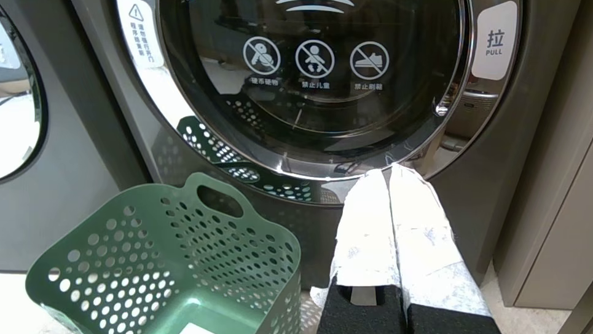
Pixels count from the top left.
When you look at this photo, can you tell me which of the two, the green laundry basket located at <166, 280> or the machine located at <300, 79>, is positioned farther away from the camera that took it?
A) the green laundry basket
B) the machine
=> A) the green laundry basket
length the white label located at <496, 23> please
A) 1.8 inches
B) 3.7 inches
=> B) 3.7 inches
